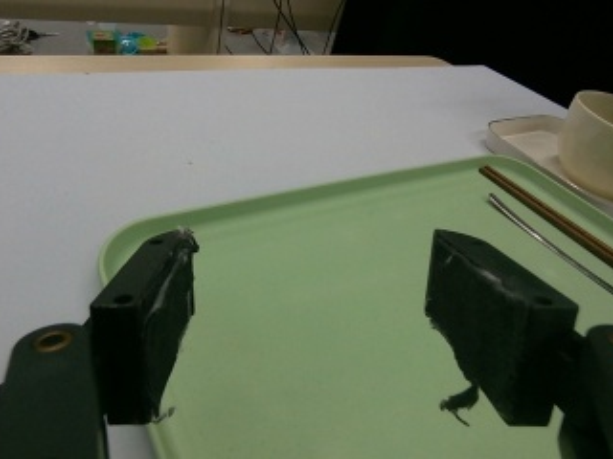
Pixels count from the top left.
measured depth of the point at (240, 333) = 20.1 cm
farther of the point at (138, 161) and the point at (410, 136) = the point at (410, 136)
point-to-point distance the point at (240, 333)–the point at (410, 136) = 29.8 cm
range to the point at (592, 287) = 29.3 cm
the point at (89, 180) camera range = 25.9 cm
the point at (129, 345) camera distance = 6.7 cm
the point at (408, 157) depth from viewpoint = 38.6 cm
